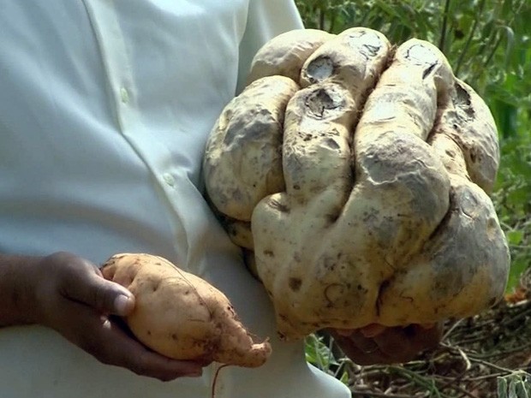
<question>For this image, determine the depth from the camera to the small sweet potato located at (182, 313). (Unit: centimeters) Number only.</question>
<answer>160.1</answer>
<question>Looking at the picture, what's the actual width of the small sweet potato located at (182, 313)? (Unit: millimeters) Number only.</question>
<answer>76</answer>
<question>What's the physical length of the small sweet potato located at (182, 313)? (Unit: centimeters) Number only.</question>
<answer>16.5</answer>
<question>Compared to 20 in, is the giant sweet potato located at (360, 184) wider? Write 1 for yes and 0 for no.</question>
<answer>0</answer>
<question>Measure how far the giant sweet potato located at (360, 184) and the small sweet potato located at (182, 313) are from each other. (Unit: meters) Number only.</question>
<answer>0.203</answer>
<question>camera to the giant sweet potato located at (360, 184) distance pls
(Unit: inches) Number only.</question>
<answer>64.6</answer>
